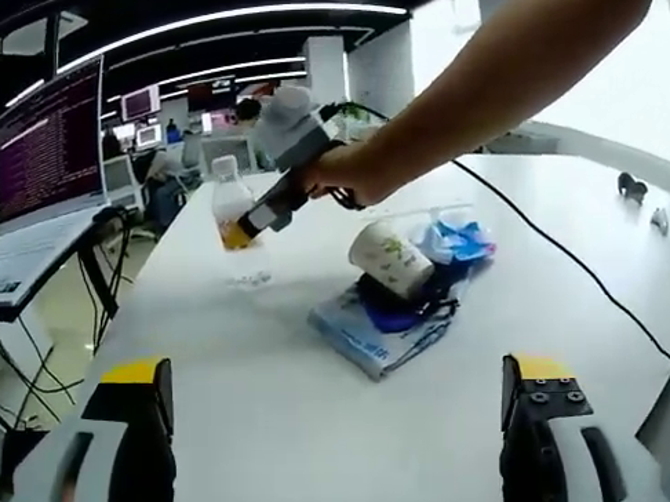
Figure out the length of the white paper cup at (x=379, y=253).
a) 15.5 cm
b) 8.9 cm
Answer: b)
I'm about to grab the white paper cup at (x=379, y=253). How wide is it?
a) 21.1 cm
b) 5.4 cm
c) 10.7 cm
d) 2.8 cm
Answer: b)
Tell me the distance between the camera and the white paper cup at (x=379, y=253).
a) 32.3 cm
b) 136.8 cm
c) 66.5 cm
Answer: a)
